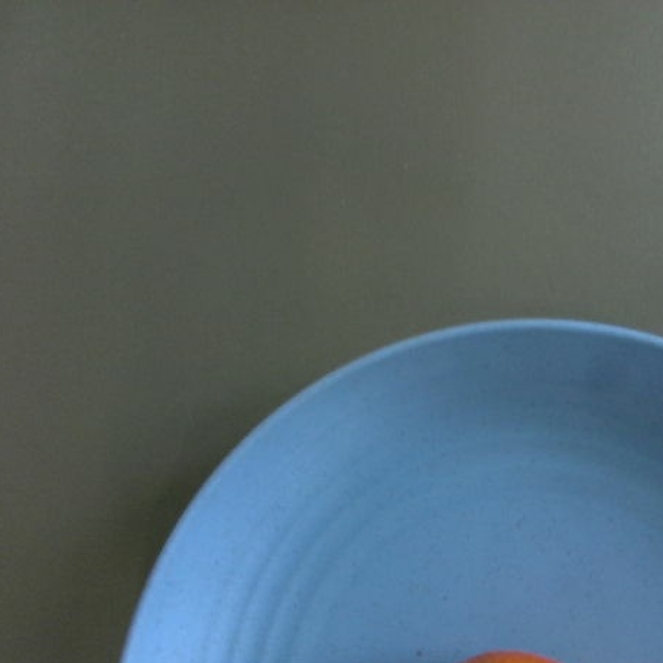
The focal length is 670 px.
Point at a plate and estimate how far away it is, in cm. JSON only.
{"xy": [592, 497], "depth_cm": 19.7}
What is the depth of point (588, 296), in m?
0.212
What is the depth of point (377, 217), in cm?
22.7
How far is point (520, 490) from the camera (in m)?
0.200
